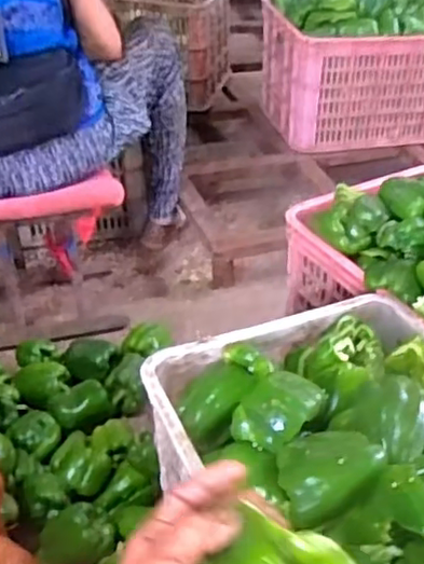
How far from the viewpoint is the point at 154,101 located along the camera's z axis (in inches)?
65.97

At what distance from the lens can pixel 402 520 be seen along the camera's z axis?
0.553 m

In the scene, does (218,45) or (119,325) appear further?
(218,45)

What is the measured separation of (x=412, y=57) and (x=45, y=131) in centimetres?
89.6

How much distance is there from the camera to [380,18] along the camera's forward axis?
1739 millimetres

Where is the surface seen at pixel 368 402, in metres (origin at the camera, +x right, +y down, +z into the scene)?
(0.159, 0.122, 0.678)

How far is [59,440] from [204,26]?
1345 millimetres

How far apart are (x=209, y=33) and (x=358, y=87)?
0.538 metres

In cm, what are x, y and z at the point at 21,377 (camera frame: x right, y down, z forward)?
(-35.6, 18.9, 136.5)

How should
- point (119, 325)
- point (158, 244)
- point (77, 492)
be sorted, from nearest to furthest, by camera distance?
point (77, 492) → point (119, 325) → point (158, 244)

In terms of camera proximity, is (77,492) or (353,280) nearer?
(353,280)

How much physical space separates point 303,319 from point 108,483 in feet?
1.534

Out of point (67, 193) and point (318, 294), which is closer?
point (318, 294)

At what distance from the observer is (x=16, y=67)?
1394 mm

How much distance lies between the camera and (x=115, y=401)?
128.6 cm

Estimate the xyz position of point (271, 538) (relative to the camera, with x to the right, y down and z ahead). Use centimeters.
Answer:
(2.9, 12.8, 32.8)

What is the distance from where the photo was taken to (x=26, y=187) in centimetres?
146.0

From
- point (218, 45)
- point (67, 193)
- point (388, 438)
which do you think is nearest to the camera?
point (388, 438)

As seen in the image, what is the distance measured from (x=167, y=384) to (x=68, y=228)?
2.815 ft

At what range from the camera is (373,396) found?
68.3cm

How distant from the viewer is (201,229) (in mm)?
1642

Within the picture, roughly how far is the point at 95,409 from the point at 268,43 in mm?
1124

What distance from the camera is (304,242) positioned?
1.049 metres
